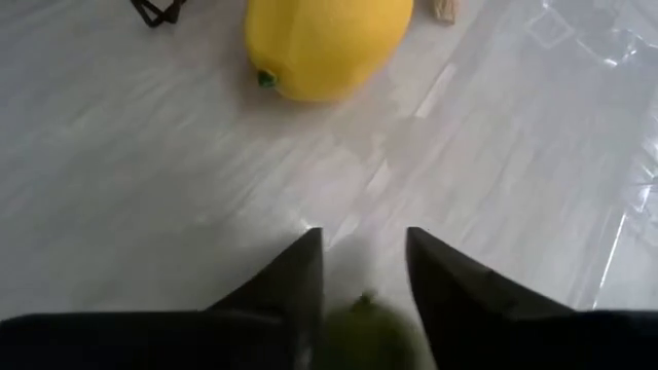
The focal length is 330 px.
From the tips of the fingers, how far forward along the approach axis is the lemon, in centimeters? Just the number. 1.3
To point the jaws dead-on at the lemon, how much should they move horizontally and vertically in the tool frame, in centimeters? 1.2 to the left / 6.1 up
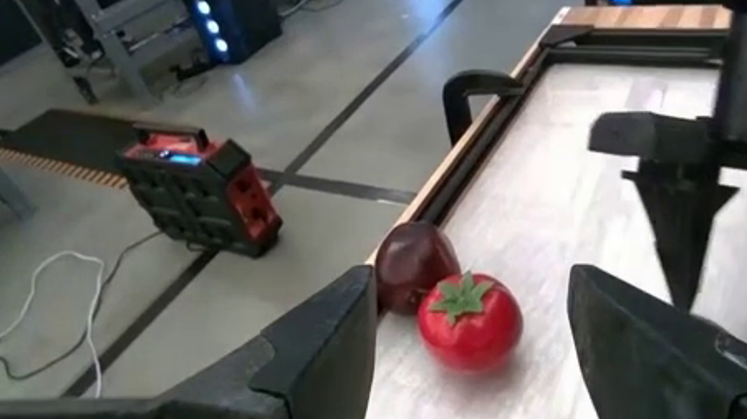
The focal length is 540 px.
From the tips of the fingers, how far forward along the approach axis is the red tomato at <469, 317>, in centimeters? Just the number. 20.6
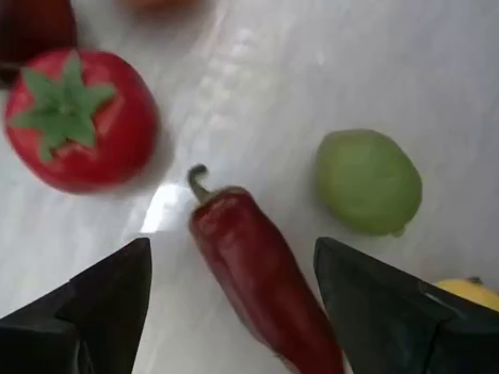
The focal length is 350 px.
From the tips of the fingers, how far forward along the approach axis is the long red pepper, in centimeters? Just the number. 5.0
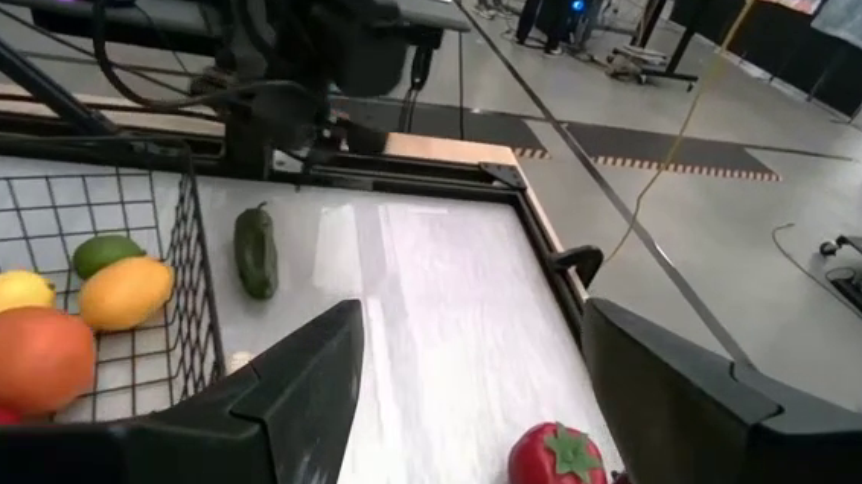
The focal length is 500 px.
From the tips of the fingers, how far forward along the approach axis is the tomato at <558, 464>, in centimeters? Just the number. 16.5
